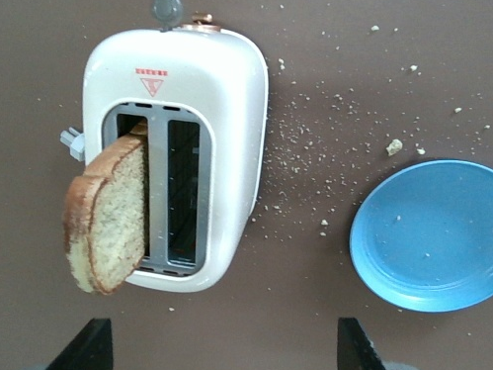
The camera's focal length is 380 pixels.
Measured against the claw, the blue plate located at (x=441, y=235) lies right.
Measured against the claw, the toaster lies left.
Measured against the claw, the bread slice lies left.
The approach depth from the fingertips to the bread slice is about 4 inches.
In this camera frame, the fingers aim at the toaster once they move up.
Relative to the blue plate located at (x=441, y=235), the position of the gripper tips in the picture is lower.
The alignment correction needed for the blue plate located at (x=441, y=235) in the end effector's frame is 9 inches right and 1 inch down.
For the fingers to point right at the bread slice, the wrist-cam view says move up.
